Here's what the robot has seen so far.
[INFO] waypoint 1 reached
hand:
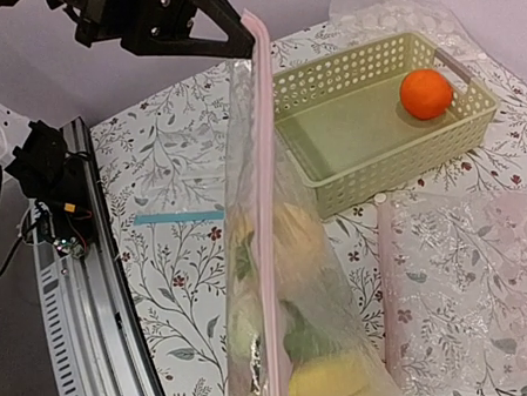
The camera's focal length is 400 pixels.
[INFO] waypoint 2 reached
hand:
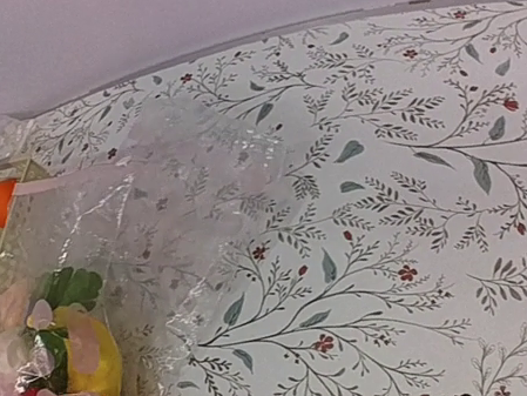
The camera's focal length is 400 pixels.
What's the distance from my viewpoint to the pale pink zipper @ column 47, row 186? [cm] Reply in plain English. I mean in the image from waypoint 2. From where the picture was taken, the pale pink zipper @ column 47, row 186 is about 46.9cm away.
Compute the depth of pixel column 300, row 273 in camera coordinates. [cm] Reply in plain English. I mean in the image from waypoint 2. In camera coordinates, pixel column 300, row 273 has a depth of 35.0cm.
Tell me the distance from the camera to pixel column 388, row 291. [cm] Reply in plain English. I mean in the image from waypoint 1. Pixel column 388, row 291 appears at a camera distance of 42.1cm.
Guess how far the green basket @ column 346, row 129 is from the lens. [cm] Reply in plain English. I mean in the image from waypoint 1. The green basket @ column 346, row 129 sits 57.0cm from the camera.
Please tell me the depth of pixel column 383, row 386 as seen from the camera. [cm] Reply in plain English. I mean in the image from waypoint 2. The picture puts pixel column 383, row 386 at a depth of 28.0cm.
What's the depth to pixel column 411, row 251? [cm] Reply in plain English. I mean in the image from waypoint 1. Measured from the camera, pixel column 411, row 251 is 44.6cm away.
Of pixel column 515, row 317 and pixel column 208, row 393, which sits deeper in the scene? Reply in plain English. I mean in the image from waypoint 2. In terms of distance to the camera, between pixel column 515, row 317 and pixel column 208, row 393 the larger belongs to pixel column 208, row 393.
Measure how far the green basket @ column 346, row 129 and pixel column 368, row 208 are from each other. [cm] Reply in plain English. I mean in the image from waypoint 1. Measured in 3D, the distance from the green basket @ column 346, row 129 to pixel column 368, row 208 is 13.7cm.
